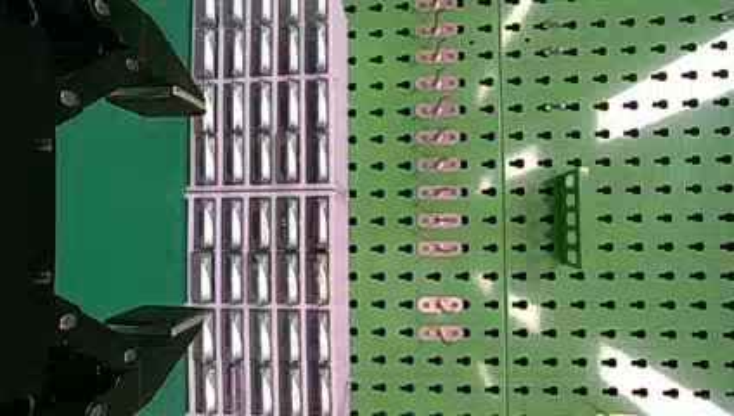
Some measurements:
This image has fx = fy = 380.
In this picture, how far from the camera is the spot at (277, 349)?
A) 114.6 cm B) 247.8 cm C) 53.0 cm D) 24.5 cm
C)
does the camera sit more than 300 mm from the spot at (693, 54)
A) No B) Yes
B)
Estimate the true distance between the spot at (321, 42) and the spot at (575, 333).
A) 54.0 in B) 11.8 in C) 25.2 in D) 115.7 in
C)
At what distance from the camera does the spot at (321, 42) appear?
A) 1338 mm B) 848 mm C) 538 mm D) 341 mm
C)
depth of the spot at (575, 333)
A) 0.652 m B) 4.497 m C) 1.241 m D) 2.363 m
A)
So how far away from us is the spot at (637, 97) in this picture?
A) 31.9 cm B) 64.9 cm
B)
